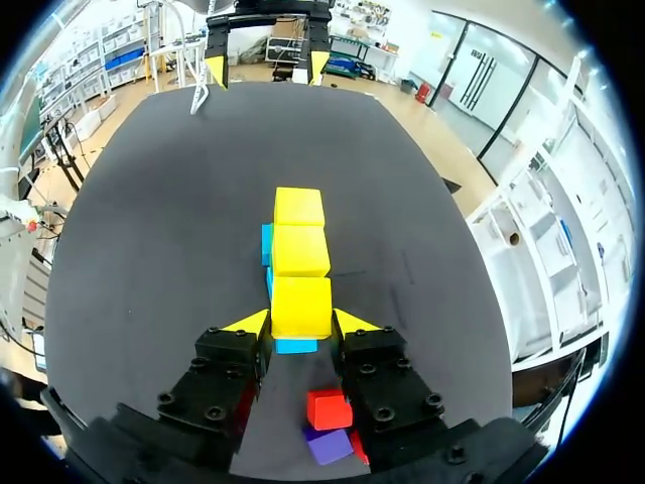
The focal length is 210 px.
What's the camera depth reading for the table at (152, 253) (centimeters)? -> 18.4
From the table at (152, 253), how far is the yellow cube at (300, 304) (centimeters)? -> 18.3
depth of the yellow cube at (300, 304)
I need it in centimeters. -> 10.5
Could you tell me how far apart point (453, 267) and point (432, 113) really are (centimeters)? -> 437.4
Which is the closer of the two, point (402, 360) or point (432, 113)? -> point (402, 360)
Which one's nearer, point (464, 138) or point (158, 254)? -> point (158, 254)
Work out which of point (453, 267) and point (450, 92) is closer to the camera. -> point (453, 267)
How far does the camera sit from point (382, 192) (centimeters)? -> 29.4
